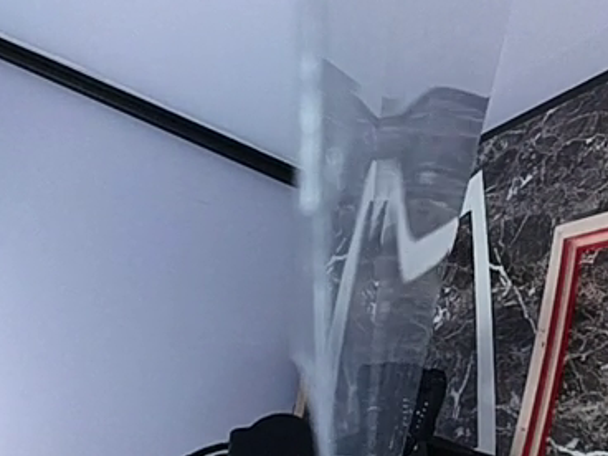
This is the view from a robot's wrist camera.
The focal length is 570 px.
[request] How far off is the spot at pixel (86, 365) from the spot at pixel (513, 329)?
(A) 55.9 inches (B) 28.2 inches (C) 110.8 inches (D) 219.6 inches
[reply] (B) 28.2 inches
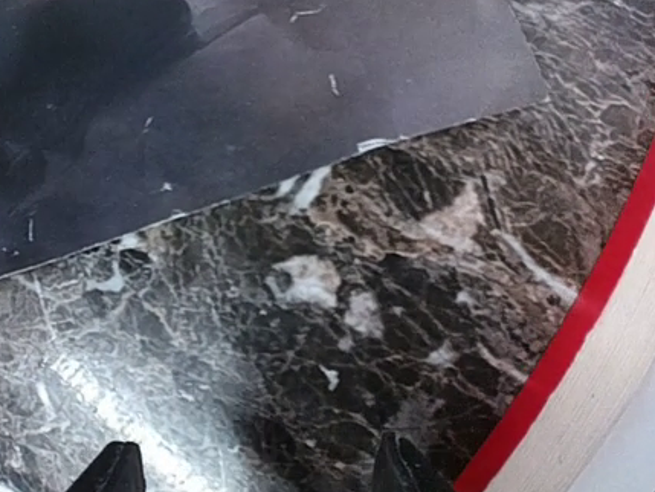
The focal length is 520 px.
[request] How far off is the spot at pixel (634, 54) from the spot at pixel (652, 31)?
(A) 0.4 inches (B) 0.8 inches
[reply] (A) 0.4 inches
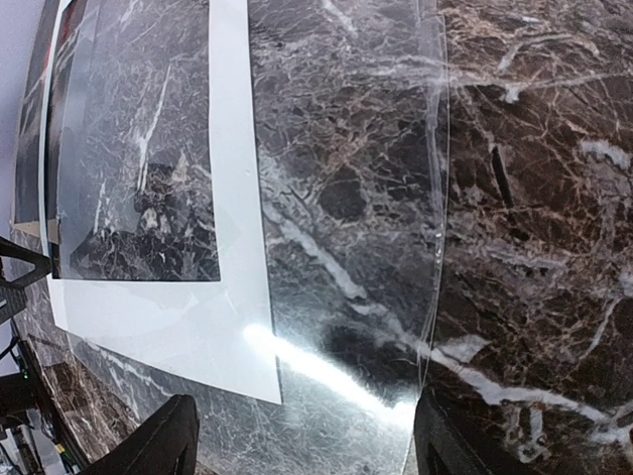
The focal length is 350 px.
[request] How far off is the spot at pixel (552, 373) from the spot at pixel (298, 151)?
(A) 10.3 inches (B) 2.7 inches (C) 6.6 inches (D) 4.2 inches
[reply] (D) 4.2 inches
